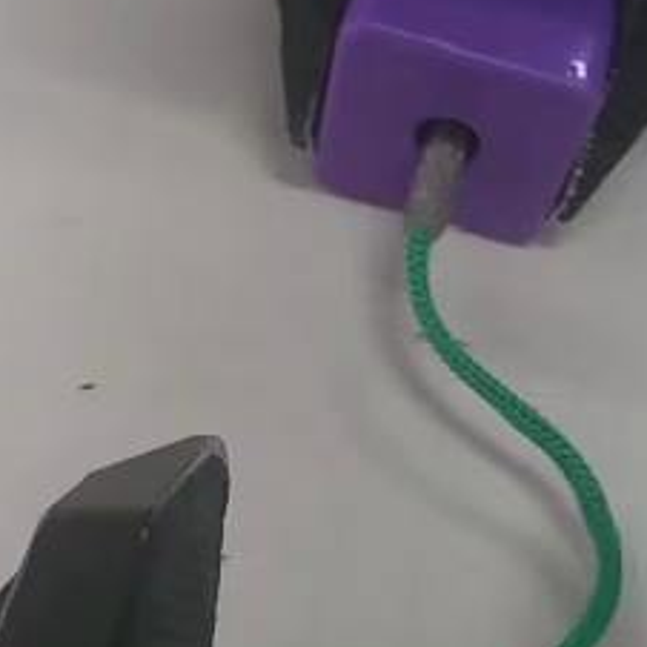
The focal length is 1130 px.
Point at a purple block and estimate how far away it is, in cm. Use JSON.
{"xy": [482, 15], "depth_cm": 12.6}
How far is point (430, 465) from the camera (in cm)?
12.5
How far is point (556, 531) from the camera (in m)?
0.122
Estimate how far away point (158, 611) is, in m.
0.072
